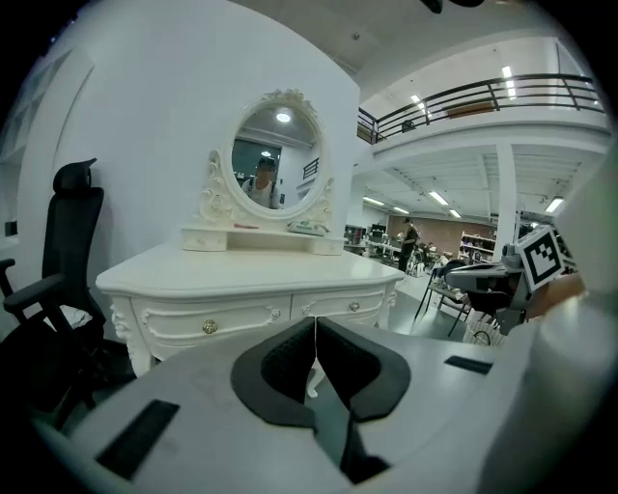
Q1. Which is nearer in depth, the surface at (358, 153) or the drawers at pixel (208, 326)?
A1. The drawers at pixel (208, 326) is the nearer one.

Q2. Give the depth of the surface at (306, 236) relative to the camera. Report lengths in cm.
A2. I'd estimate 62.6 centimetres.

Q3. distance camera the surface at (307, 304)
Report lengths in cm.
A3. About 38.3 centimetres from the camera.

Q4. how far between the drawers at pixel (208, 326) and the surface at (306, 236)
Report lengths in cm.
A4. Estimated: 47.6 centimetres.

